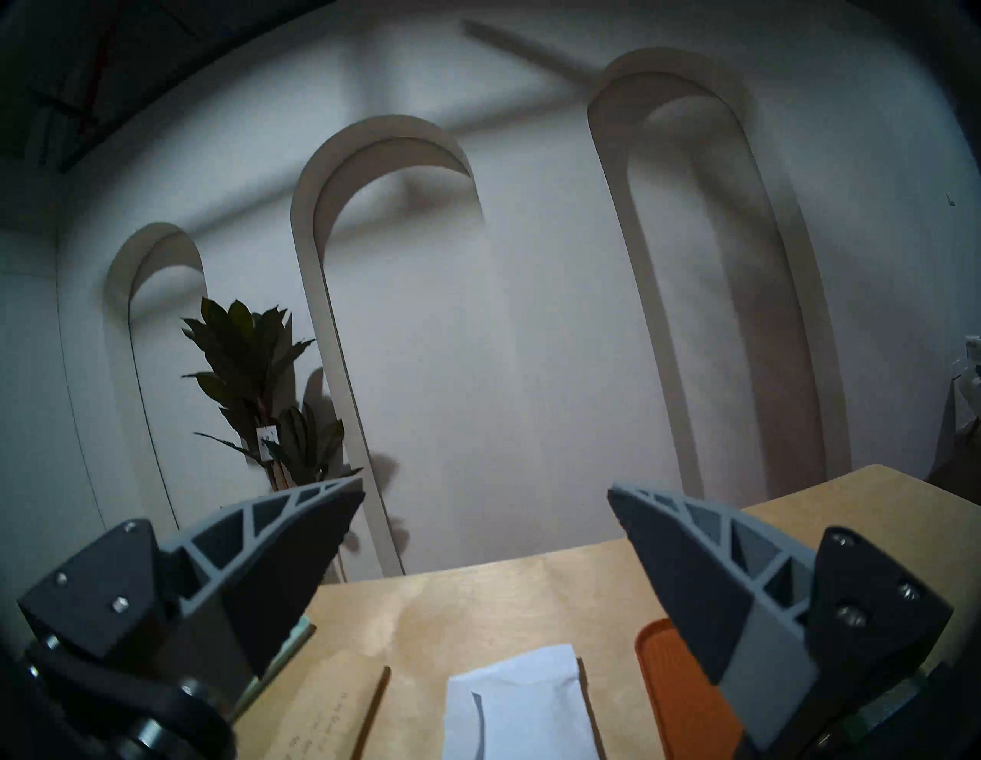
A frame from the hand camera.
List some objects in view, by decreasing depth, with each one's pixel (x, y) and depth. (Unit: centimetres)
green potted plant: [247, 353], 127.8 cm
orange tray: [694, 721], 21.9 cm

